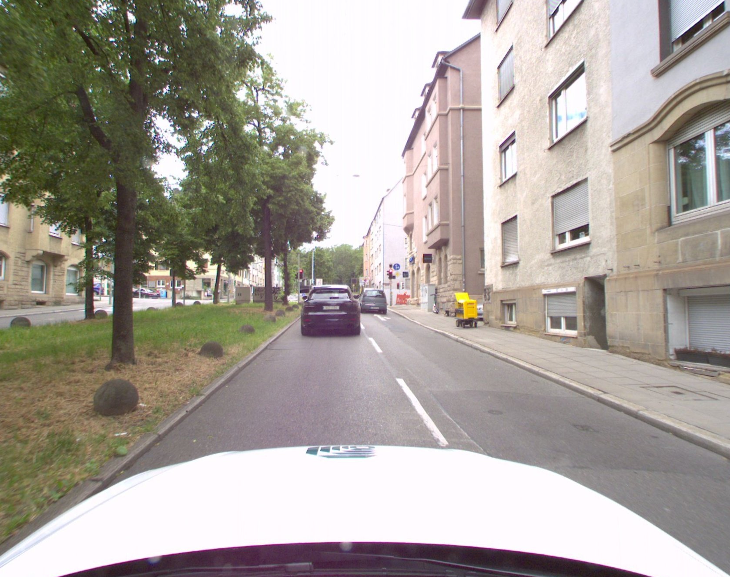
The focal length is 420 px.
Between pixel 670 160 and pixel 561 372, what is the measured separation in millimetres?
4870

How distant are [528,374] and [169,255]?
1802 cm

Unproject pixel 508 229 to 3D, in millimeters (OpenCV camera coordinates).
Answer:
(5430, -2229, 16644)

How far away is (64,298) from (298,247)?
53.5 feet

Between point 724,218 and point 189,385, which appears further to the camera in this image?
point 724,218

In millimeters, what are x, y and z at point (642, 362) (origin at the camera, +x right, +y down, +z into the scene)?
(5541, 1467, 8939)

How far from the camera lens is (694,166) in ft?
28.7

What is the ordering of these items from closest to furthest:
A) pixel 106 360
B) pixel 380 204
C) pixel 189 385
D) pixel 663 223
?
pixel 189 385 < pixel 106 360 < pixel 663 223 < pixel 380 204

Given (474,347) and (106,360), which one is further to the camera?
(474,347)

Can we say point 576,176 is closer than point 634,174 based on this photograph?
No

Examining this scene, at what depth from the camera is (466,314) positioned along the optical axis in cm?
1774

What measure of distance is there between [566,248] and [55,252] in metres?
28.4

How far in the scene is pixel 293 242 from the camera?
27.4 metres

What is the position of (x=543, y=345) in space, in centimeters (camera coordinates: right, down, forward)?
(468, 150, 1161)

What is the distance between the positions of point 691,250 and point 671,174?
1784mm

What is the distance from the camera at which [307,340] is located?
12.3m

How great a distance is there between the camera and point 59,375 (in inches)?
226

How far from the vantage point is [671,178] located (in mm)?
8959

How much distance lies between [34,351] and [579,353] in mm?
11276

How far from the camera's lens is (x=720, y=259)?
7.55 meters

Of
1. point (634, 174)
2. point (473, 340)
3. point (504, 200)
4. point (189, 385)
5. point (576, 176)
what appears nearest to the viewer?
point (189, 385)

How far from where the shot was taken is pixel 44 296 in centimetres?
2535

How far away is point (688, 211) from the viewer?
8.59 metres
